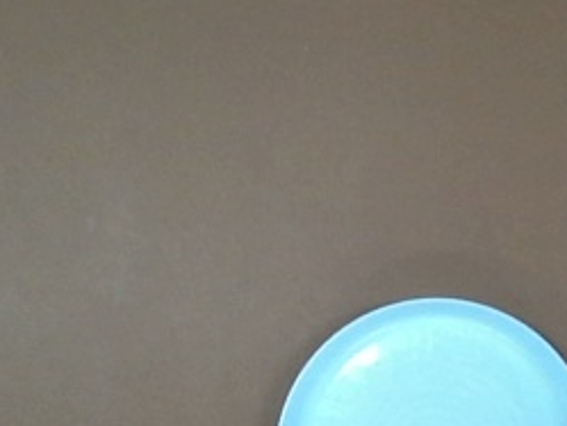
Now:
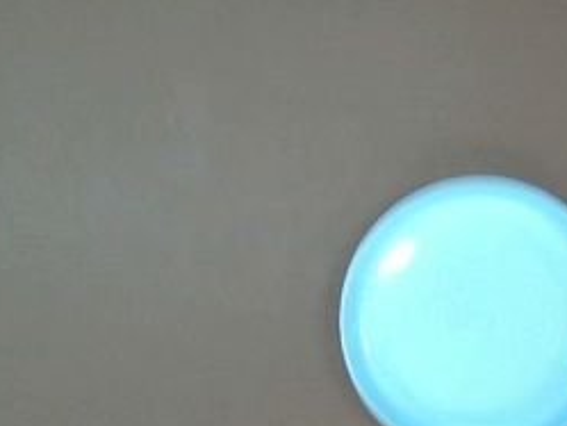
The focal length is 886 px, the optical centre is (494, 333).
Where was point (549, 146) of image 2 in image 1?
[517, 260]
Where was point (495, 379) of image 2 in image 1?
out of view
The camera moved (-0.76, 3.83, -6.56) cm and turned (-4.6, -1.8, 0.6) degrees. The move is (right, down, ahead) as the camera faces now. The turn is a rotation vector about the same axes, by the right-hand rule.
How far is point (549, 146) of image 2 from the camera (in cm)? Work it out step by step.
Match in image 1: (517, 260)
Lens distortion: small
Corrected for the turn = (517, 260) rotated by (4.6, 1.8, -0.6) degrees = (544, 187)
Parallax in y = 187 - 146 = 41 px
Pixels from centre = 187 - 333 = -146 px
Depth = (focal length * move down - pixels from centre * move ahead) / parallax = (886 * 3.83 - (-146) * (-6.56)) / 41 = (3393.38 - 957.76) / 41 = 2435.62 / 41 = 59.4 cm
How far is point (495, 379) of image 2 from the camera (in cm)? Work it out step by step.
Match in image 1: out of view, so can't triangulate
Depth: about 59.9 cm
